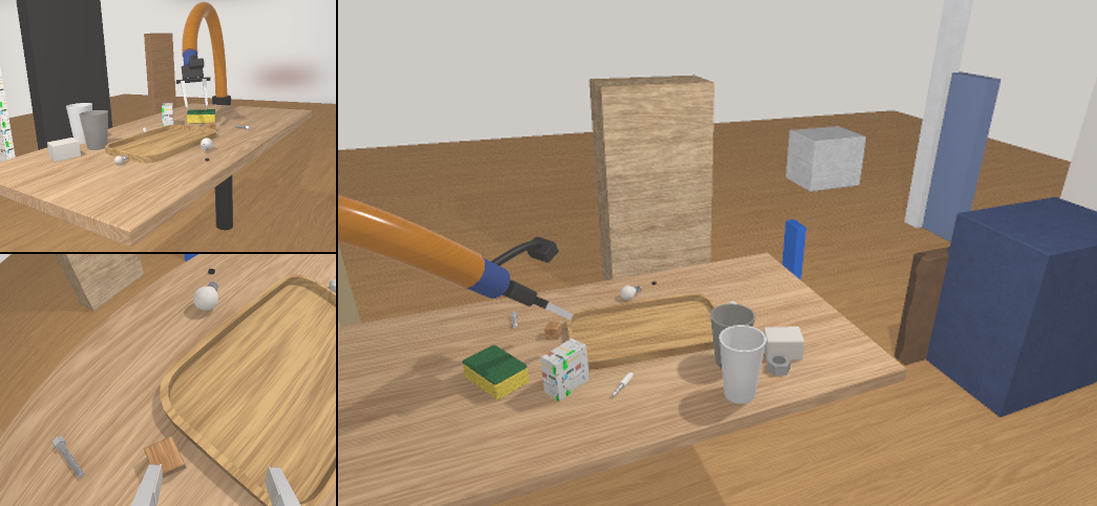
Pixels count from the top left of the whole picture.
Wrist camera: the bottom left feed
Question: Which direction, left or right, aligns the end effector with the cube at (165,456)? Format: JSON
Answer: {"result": "left"}

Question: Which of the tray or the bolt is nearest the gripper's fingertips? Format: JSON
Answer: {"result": "tray"}

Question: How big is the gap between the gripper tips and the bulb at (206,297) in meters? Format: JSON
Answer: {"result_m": 0.207}

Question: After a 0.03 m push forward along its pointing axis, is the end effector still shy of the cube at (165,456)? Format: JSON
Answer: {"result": true}

